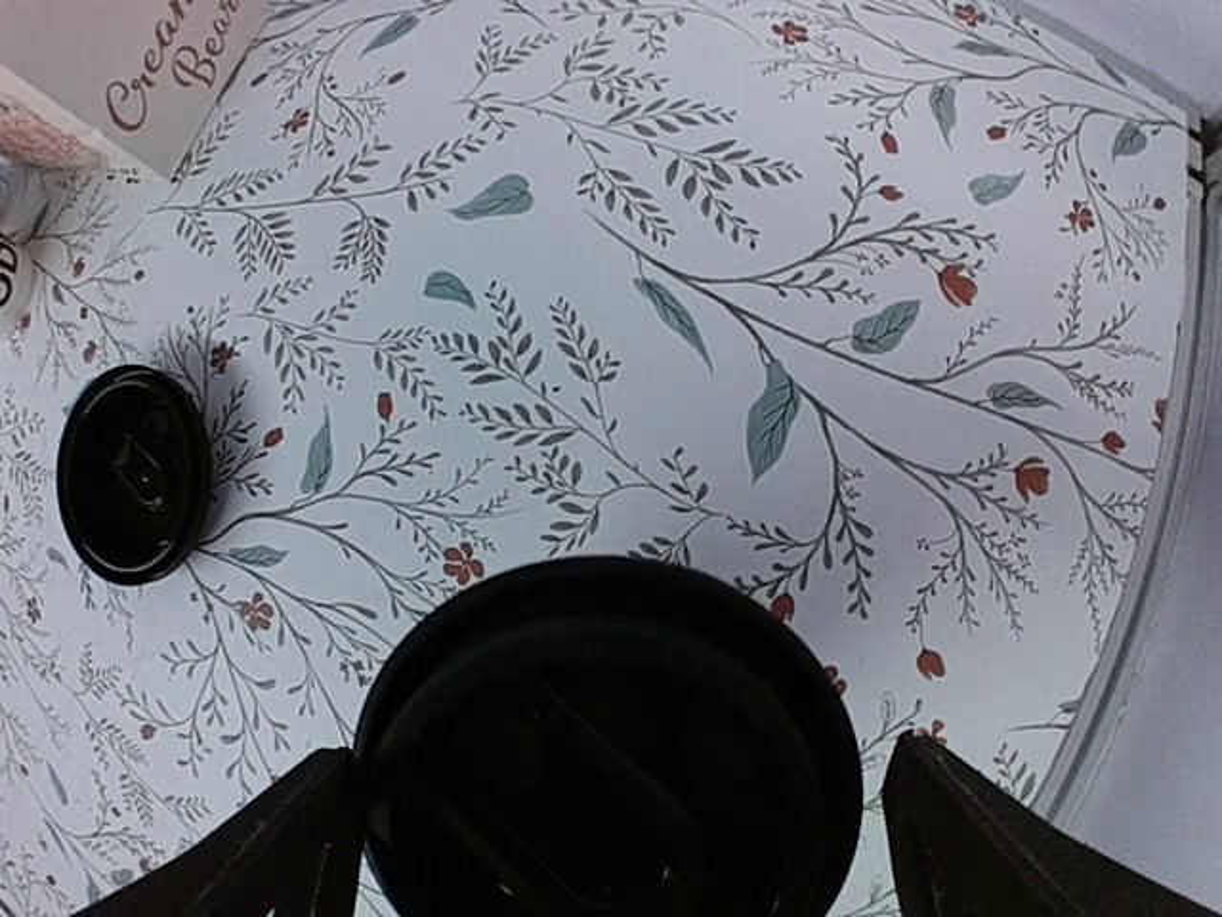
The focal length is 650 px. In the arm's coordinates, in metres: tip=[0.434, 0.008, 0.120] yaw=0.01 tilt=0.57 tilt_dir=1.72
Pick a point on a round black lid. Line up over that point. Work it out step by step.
Round black lid: at (600, 736)
Going straight down, the gripper lands at: (622, 787)
Error right in the picture ≈ -0.003 m
Error up in the picture ≈ 0.011 m
Picture right, in the arm's axes = (cos(yaw), sin(yaw)) = (cos(0.01), sin(0.01)) = (1.000, 0.010)
Picture up, in the arm's axes = (-sin(yaw), cos(yaw)) = (-0.010, 1.000)
Move = error right * picture right + error up * picture up = -0.003 * (1.000, 0.010) + 0.011 * (-0.010, 1.000) = (-0.003, 0.011) m
Target = tip + move = (0.434, 0.008) + (-0.003, 0.011) = (0.431, 0.019) m
Distance to move = sqrt((-0.003)^2 + 0.011^2) = 0.011 m
Lined up before the move (within 0.02 m)? 0.011 < 0.02, so yes
